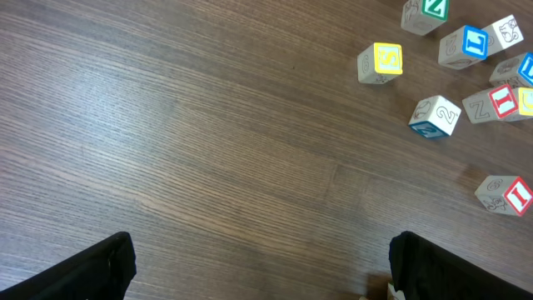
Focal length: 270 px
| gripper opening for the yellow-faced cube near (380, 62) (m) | 0.041 |
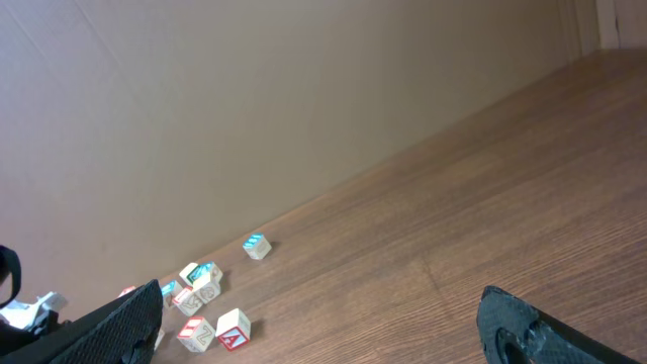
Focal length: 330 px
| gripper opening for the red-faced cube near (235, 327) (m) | 0.039 |
